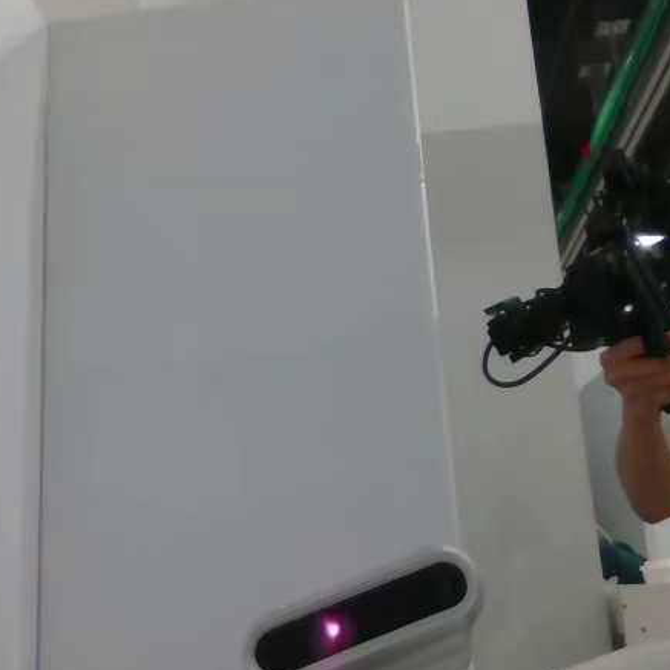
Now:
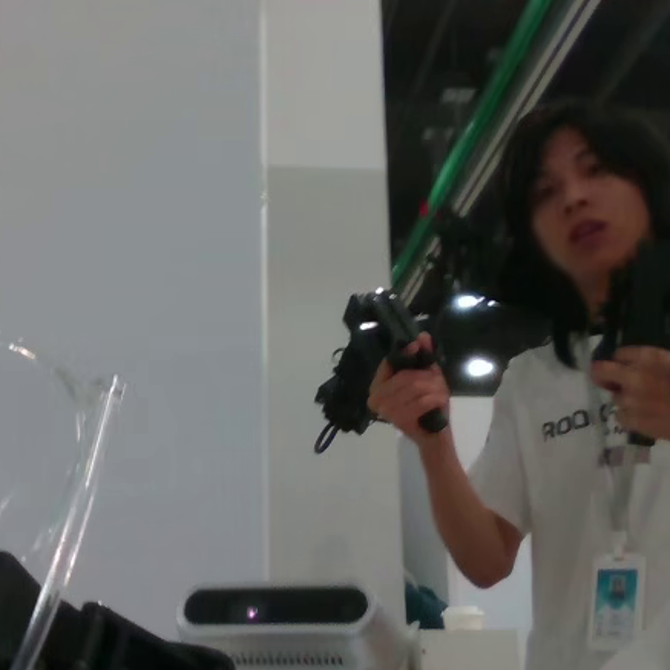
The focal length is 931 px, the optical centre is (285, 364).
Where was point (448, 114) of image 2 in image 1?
[604, 48]
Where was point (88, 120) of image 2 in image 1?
[251, 123]
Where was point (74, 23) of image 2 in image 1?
[229, 33]
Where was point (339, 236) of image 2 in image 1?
[499, 195]
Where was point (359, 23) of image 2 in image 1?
out of view
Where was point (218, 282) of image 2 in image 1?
[386, 263]
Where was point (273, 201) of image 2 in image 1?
[428, 168]
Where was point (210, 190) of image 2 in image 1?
[371, 175]
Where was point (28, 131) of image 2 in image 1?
[198, 141]
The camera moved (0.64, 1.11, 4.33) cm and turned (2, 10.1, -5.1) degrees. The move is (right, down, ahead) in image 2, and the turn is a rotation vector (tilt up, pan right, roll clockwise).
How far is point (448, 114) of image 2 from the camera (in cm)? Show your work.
Match in image 1: (604, 48)
Lens distortion: small
With the camera's turn undone = (604, 48) rotated by (-2, -10.1, 5.1) degrees = (451, 118)
Shift in y = 118 - 114 = 4 px, too small to triangulate
Depth by eye ~ 498.4 cm
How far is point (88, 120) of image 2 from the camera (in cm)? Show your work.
Match in image 1: (251, 123)
Lens distortion: small
With the camera's turn undone = (251, 123) rotated by (-2, -10.1, 5.1) degrees = (106, 143)
Shift in y = 143 - 120 = 23 px
Pixels from centre = 143 - 364 = -221 px
Depth = (focal length * move down - pixels from centre * move ahead) / shift = (931 * 1.11 - (-221) * 4.33) / 23 = (1033.41 - (-956.93)) / 23 = 1990.34 / 23 = 86.5 cm
